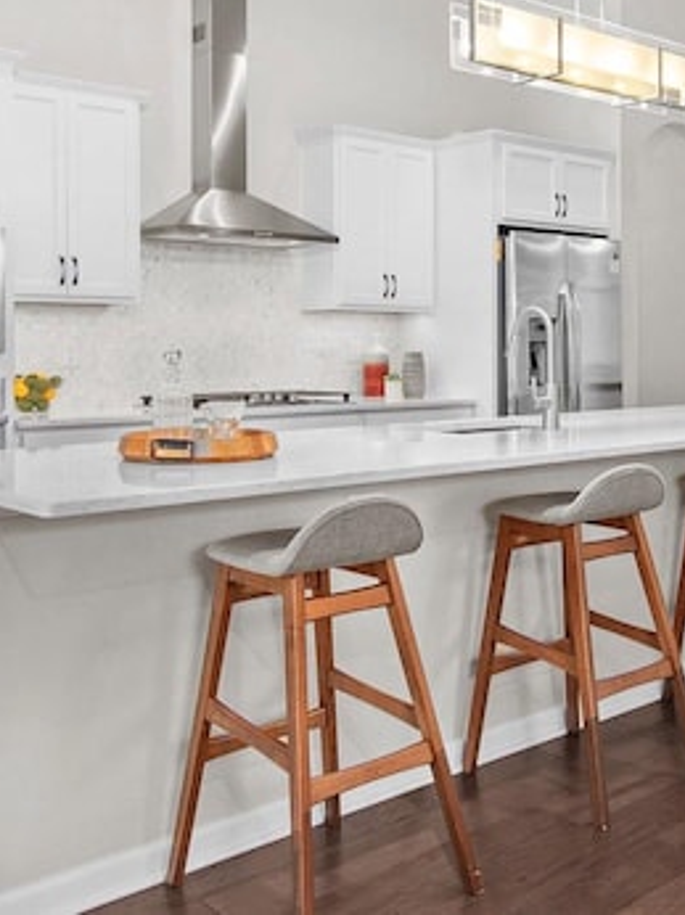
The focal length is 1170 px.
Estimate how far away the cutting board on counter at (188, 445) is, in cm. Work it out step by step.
Edge pixels: (117, 446), (278, 444)
Physical span ≈ 37.8 cm
Apparent span = √((278 − 117)² + (446 − 444)²) = 161 px
Distance from the camera = focal length × physical span ÷ apparent span = 1170 × 37.8 ÷ 161 = 274.7 cm
